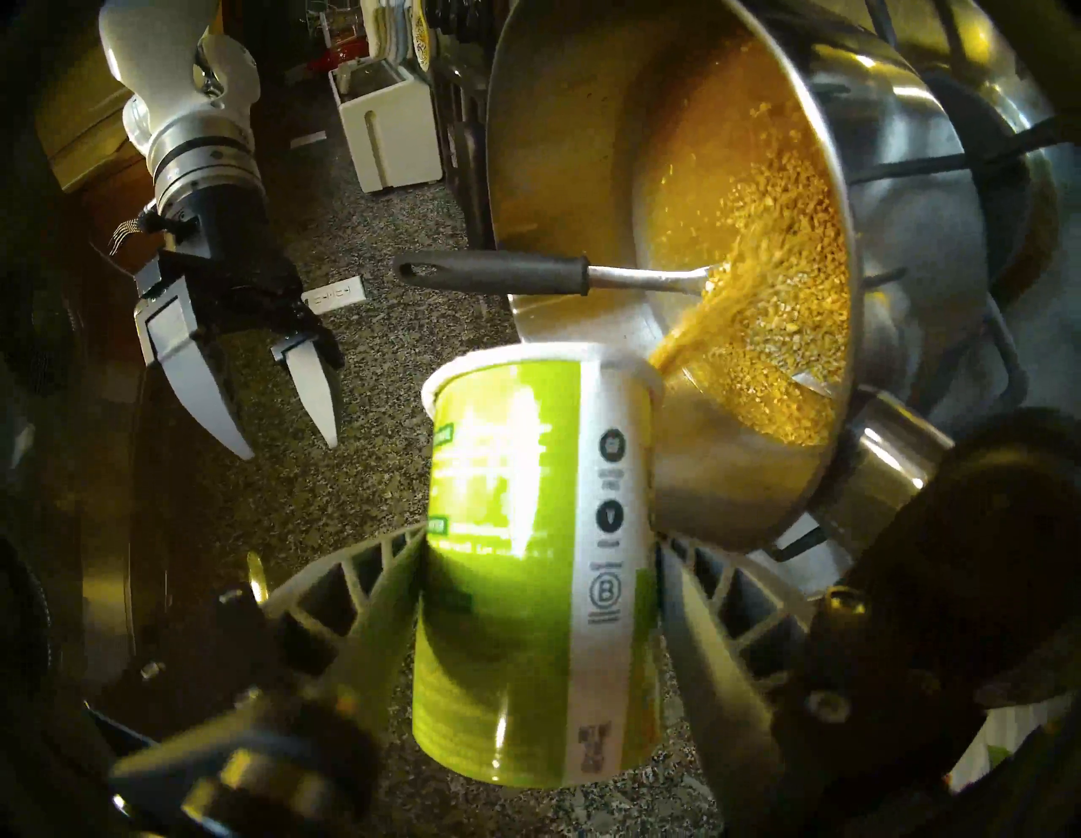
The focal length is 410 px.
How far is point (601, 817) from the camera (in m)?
0.323
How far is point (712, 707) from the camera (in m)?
0.067
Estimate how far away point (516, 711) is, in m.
0.080
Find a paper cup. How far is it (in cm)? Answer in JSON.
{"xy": [534, 670], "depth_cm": 8.1}
